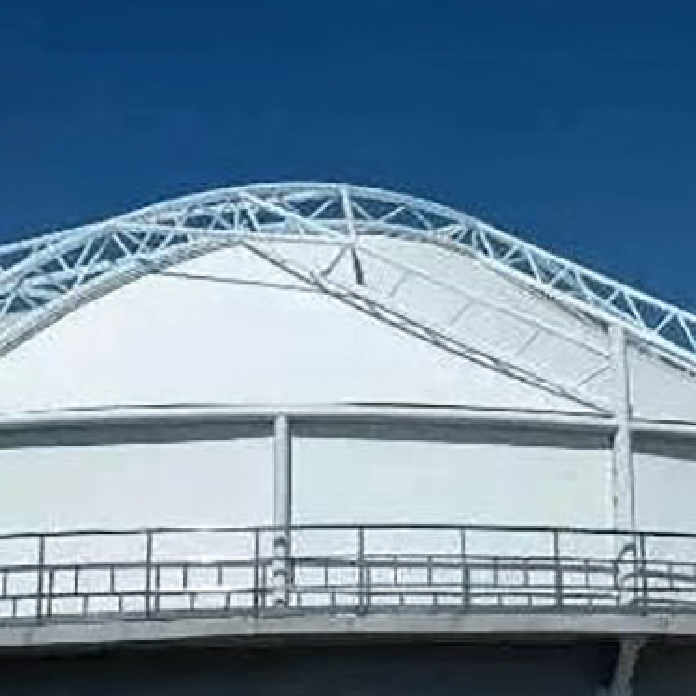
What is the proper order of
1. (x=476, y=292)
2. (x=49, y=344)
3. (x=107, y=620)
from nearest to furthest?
1. (x=107, y=620)
2. (x=49, y=344)
3. (x=476, y=292)

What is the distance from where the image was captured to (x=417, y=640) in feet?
80.4

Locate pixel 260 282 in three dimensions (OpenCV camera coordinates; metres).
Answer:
(-1.39, -1.03, 31.38)

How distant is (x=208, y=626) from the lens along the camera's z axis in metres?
23.6

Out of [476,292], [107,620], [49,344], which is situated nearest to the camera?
[107,620]

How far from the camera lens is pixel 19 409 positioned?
89.8 ft

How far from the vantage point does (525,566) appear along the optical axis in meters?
26.0

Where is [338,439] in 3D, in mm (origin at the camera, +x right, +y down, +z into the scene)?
(-127, 1240, 26851)

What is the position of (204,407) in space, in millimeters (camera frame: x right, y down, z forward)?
(-1928, 801, 26516)

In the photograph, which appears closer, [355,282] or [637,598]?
[637,598]

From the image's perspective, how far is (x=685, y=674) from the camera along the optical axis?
26.3m

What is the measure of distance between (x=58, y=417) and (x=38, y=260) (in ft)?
19.0

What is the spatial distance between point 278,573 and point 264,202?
10.8 meters

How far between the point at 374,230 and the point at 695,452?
919 cm

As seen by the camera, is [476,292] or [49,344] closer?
[49,344]

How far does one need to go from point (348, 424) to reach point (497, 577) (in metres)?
2.87

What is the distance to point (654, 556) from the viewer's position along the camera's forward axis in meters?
27.4

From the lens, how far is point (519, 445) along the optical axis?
2752cm

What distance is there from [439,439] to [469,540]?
4.88 ft

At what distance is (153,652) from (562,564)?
18.6 feet

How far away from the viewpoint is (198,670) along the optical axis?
24.3m

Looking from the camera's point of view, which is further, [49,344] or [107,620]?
[49,344]

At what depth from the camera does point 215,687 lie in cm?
2434
